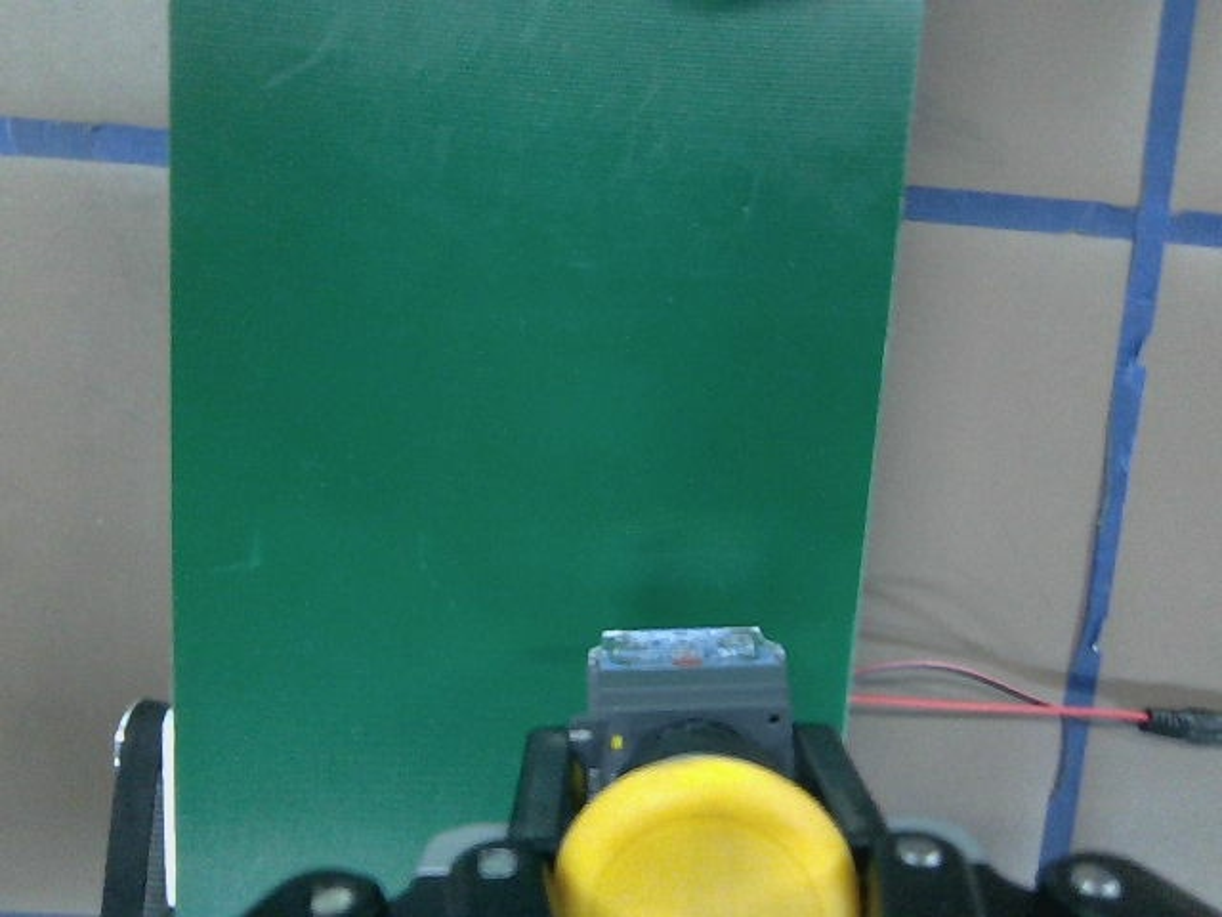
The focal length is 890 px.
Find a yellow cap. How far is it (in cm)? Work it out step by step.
Location: (697, 835)
Edges: (566, 835), (841, 835)
Span in pixels = 841 - 566 = 275 px
True span ≈ 3.7 cm
Distance from the camera = focal length * true span / span in pixels = 890 * 3.7 / 275 = 12.0 cm
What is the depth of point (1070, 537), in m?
0.272
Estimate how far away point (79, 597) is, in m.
0.261
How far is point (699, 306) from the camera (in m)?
0.183
